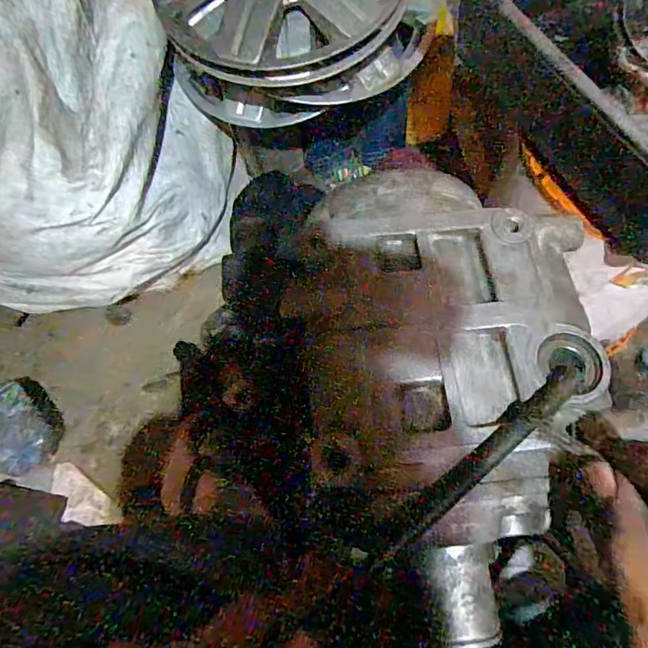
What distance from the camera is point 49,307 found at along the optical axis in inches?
31.44

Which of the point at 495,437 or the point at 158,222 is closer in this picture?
the point at 495,437

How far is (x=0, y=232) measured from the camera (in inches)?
28.08

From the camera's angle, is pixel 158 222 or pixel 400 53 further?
pixel 158 222

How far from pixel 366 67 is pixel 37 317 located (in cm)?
66.1

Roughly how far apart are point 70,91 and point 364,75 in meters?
0.415

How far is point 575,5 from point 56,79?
678mm

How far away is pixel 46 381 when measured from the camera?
0.839 metres

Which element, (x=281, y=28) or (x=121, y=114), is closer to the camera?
(x=281, y=28)

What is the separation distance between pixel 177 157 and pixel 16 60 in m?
0.232

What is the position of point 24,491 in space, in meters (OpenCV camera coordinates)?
(-0.458, 0.252, 0.778)

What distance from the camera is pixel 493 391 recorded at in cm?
23.8

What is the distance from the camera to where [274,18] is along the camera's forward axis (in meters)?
0.579

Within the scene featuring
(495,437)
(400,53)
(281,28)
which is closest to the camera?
(495,437)

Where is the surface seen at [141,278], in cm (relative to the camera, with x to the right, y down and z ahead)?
(-29.9, -8.1, 79.6)

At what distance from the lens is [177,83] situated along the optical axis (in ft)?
2.401

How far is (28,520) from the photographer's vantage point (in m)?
0.766

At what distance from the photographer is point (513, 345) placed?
0.238 m

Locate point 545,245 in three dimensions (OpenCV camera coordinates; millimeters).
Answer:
(128, -46, 262)

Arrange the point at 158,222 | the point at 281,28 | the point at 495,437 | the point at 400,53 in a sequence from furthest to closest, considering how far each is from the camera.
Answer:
1. the point at 158,222
2. the point at 400,53
3. the point at 281,28
4. the point at 495,437

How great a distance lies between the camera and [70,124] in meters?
0.646

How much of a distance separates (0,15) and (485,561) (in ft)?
2.717

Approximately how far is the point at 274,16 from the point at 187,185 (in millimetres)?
297
